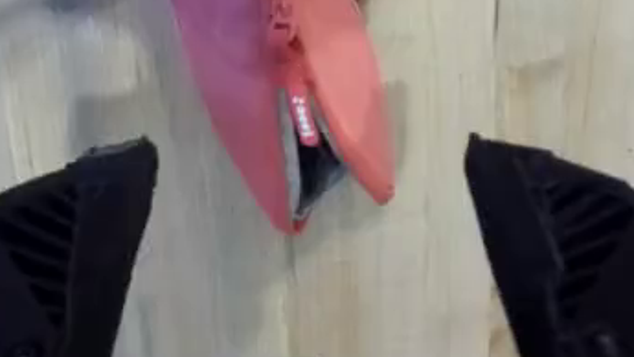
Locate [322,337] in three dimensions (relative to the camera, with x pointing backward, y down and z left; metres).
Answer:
(-0.444, 0.101, -0.003)

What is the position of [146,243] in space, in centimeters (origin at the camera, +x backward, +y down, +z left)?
(-39.8, 3.8, 10.0)

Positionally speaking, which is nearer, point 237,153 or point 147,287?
point 237,153

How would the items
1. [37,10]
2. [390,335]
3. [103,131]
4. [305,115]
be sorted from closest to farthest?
[305,115]
[37,10]
[103,131]
[390,335]

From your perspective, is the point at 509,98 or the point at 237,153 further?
the point at 509,98

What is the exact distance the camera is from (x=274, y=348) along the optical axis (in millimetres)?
439

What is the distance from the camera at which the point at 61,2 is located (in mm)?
344

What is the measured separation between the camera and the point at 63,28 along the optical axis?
0.349 meters

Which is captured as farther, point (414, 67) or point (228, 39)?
point (414, 67)

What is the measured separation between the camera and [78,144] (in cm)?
37.1

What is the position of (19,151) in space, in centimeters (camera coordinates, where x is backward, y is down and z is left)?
(-36.5, -1.5, 16.3)

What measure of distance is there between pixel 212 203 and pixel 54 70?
0.115 metres

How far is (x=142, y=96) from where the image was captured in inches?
14.51

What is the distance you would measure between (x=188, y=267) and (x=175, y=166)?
0.211 ft

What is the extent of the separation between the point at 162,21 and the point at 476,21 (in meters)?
0.183

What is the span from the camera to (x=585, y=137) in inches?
17.13

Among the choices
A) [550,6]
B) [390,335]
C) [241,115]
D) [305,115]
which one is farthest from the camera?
[390,335]

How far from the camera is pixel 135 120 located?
373 millimetres

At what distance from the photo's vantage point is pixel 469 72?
404 millimetres

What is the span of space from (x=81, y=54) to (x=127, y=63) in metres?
0.024

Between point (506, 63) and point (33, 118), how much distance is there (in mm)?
275

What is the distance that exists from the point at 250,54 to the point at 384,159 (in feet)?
0.276

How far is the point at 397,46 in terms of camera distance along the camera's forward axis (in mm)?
389
